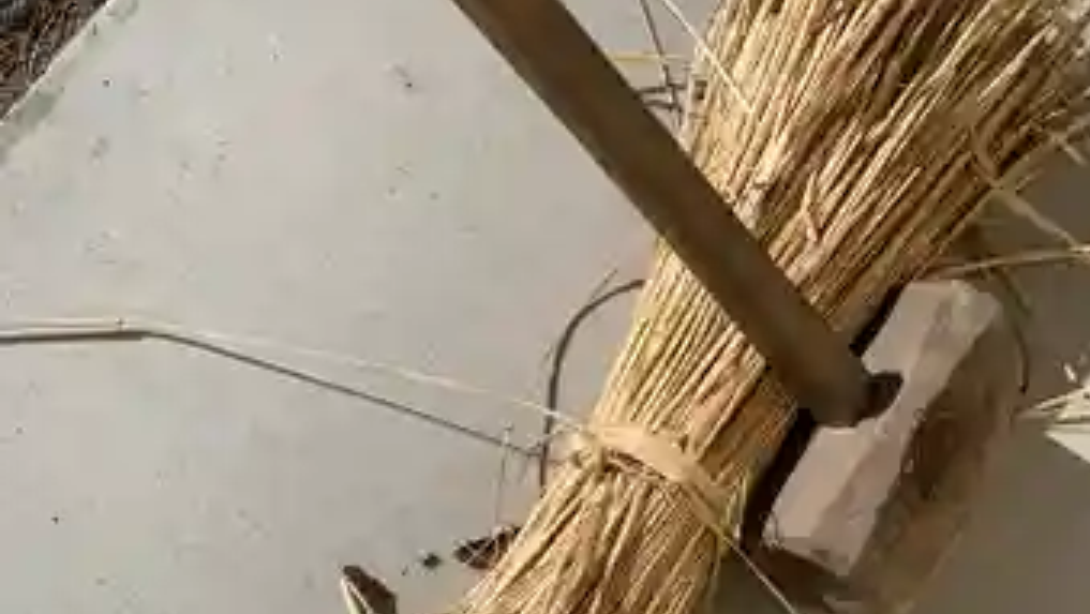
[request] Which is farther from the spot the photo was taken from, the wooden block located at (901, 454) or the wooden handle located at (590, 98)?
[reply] The wooden block.
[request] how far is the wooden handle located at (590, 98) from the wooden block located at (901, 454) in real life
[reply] 324 mm.
